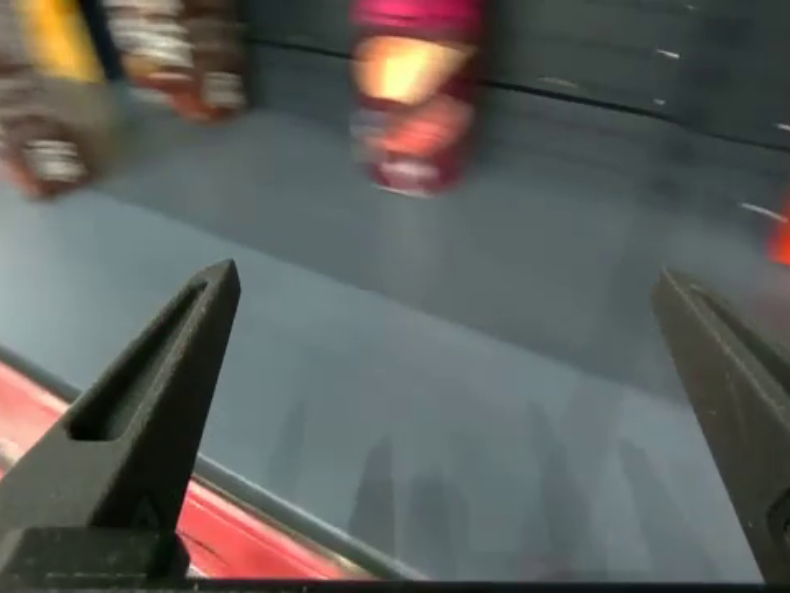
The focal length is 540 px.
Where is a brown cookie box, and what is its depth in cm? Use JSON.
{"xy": [176, 35], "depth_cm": 41.3}
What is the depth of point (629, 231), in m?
0.341
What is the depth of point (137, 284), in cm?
31.0
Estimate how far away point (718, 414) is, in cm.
9.6
